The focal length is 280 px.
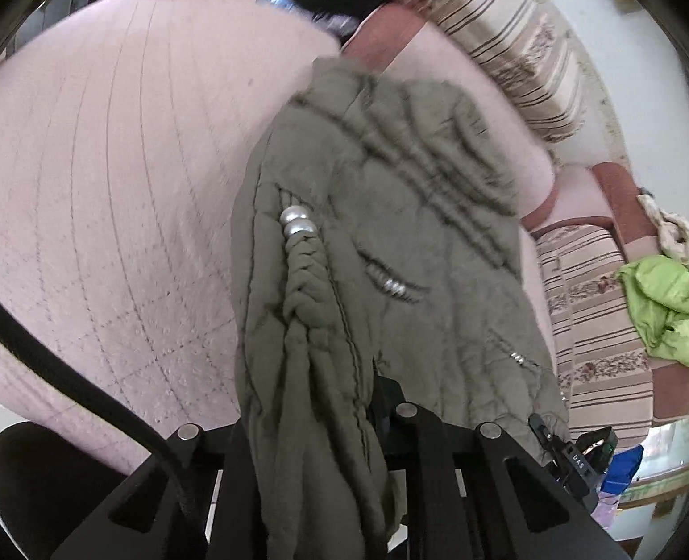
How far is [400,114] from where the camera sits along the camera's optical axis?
28.1cm

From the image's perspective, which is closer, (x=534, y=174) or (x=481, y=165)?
(x=481, y=165)

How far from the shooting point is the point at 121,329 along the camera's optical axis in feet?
0.388

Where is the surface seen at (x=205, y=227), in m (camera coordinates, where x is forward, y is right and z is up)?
(0.171, -0.097, 0.037)

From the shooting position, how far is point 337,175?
0.218 meters

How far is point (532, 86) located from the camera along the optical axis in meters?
0.447

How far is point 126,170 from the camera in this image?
0.466 ft

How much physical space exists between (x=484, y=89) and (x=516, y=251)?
1.426ft

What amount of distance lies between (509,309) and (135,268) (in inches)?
17.76

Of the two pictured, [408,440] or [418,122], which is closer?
[408,440]

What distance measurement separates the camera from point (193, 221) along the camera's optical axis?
16.7 cm

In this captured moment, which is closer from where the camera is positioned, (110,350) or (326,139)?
(110,350)

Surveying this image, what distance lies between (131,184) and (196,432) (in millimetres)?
177

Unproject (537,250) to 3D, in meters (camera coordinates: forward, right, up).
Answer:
(0.803, 0.692, 0.107)

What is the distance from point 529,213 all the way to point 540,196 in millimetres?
77

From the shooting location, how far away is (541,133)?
1.898 ft

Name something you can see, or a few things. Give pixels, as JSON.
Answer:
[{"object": "olive jacket", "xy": [385, 237]}, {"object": "green garment", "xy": [662, 300]}]

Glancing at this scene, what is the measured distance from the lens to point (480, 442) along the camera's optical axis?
6.1 centimetres
